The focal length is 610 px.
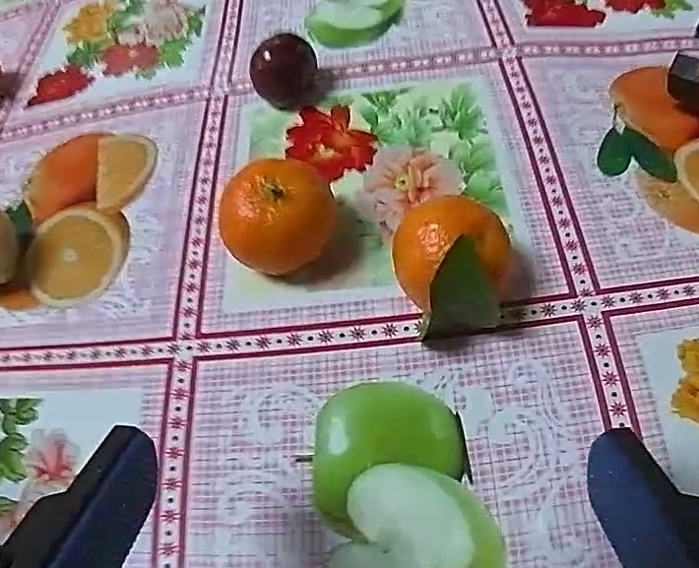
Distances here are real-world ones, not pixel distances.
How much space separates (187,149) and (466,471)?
0.160 m

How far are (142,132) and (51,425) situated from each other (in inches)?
5.03

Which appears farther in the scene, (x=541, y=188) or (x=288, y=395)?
(x=541, y=188)

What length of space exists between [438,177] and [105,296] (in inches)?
4.79

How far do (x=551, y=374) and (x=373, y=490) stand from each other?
5.8 centimetres

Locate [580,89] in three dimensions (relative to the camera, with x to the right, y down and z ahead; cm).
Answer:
(9.2, -7.7, 22.0)

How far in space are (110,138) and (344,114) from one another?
0.101 meters

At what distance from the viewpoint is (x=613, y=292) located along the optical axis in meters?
0.171

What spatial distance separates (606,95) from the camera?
0.710 ft

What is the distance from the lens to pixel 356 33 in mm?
257

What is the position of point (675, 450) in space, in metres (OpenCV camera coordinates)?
(0.087, 0.045, 0.142)

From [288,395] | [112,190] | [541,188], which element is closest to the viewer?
[288,395]

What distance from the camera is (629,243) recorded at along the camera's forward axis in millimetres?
180

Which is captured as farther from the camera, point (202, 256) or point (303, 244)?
point (202, 256)

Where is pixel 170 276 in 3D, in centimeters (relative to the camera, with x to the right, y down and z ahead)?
(-6.0, -0.2, 19.8)

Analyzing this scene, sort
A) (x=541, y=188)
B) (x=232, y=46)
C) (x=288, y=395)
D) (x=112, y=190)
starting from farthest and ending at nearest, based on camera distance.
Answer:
(x=232, y=46) → (x=112, y=190) → (x=541, y=188) → (x=288, y=395)

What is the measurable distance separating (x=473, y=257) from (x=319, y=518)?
0.077 meters

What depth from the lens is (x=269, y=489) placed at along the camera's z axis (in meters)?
0.153

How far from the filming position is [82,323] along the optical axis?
0.628 feet

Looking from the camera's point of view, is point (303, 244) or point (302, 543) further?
point (303, 244)

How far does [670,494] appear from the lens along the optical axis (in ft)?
0.264

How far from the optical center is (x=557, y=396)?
0.512ft

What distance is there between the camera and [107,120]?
0.248 m
